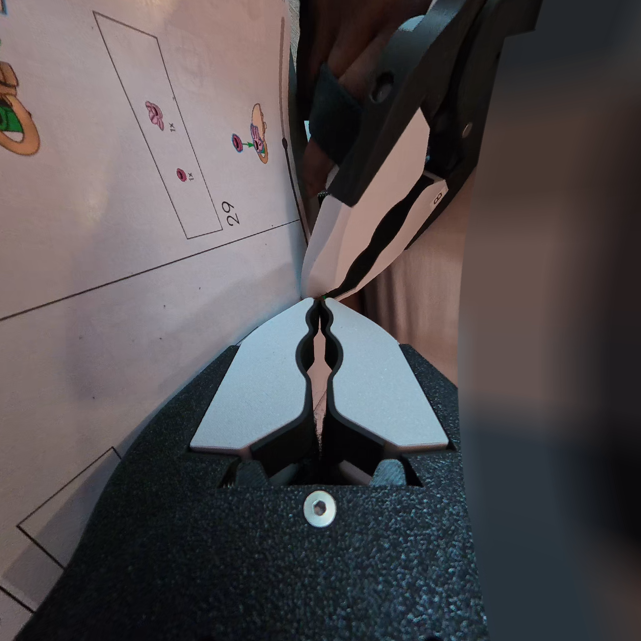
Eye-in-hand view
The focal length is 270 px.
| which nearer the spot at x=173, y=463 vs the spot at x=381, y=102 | the spot at x=173, y=463 |
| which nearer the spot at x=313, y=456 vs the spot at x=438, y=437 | the spot at x=438, y=437 |
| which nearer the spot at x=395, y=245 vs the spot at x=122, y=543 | the spot at x=122, y=543 |
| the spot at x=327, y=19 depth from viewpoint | 11.7 cm |
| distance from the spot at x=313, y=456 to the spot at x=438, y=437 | 10.2 cm |
